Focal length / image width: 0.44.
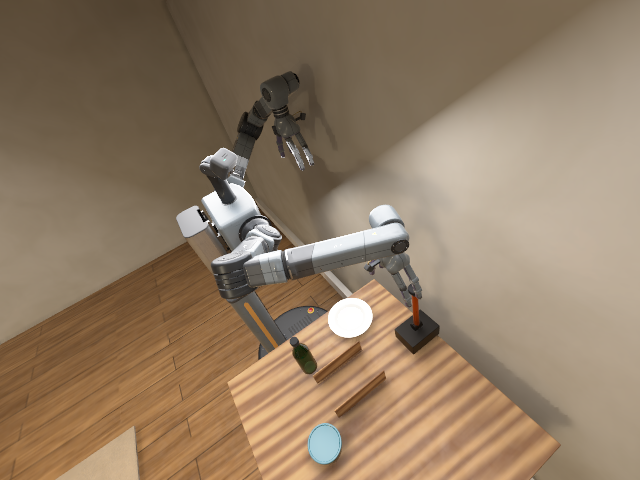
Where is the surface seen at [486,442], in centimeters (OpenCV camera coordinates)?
(50.7, 61.7, 91.1)

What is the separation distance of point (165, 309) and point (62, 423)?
105.4cm

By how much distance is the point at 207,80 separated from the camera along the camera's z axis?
2707 millimetres

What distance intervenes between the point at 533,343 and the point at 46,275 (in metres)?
4.000

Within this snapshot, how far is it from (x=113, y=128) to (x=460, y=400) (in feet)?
10.822

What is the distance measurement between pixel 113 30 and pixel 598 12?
10.427ft

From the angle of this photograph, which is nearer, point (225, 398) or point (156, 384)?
point (225, 398)

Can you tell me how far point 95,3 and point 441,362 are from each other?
335.4 centimetres

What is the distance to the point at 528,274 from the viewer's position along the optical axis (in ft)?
2.519

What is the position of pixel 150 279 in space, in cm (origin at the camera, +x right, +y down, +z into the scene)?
(-184.9, 43.1, 326.2)

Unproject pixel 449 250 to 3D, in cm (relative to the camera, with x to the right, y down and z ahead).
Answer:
(43.2, 3.5, 99.7)

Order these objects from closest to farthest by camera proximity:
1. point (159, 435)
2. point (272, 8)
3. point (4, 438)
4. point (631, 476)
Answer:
point (631, 476), point (272, 8), point (159, 435), point (4, 438)

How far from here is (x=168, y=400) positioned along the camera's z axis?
219.1cm

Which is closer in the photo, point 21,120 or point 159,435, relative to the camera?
point 159,435

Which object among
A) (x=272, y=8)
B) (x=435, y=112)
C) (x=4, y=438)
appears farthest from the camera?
(x=4, y=438)

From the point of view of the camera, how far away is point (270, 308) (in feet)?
8.431

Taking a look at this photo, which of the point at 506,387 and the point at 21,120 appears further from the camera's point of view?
the point at 21,120

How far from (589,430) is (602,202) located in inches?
30.56

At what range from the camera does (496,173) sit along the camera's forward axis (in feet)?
2.264

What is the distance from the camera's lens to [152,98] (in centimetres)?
276.3

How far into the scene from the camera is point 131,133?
2.809m

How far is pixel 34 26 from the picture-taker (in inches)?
86.24

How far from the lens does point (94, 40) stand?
2386 millimetres
